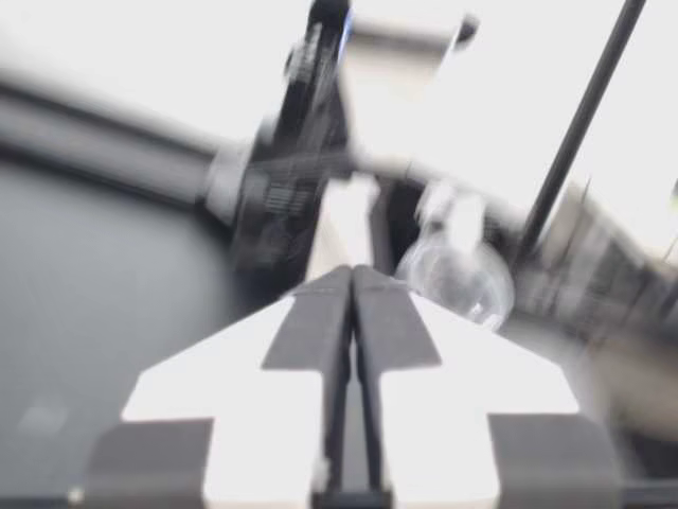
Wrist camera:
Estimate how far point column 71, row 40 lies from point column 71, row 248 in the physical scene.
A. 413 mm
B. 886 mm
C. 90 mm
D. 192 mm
A
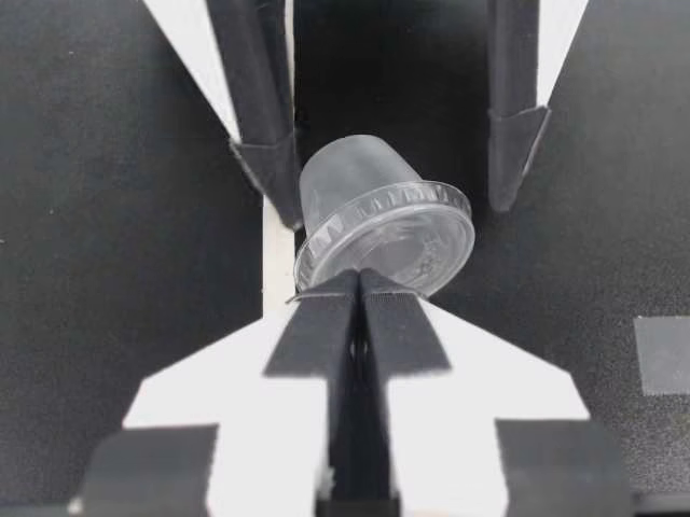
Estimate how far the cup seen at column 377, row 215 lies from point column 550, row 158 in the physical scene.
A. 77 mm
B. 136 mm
A
